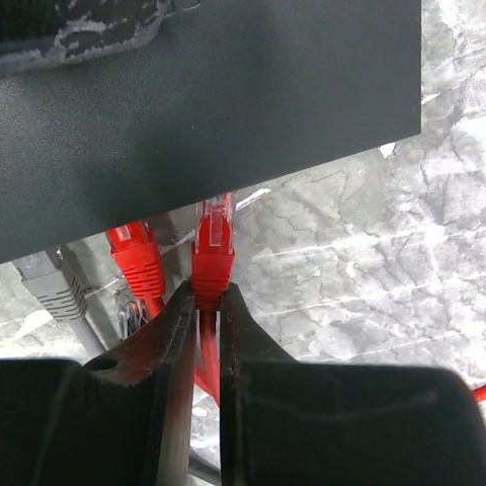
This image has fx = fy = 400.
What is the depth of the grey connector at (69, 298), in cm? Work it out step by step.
Physical span: about 1.2 cm
Opposite edges: (49, 312), (81, 291)
Span in pixels = sqrt((81 - 49)^2 + (312 - 291)^2) = 38 px
Depth = focal length * physical span / span in pixels = 400 * 1.2 / 38 = 12.6 cm
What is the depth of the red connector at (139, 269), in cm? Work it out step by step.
Physical span: about 1.2 cm
Opposite edges: (124, 275), (161, 263)
Span in pixels = sqrt((161 - 124)^2 + (275 - 263)^2) = 39 px
Depth = focal length * physical span / span in pixels = 400 * 1.2 / 39 = 12.3 cm
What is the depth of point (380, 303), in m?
0.17
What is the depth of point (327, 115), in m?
0.10
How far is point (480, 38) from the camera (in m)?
0.12
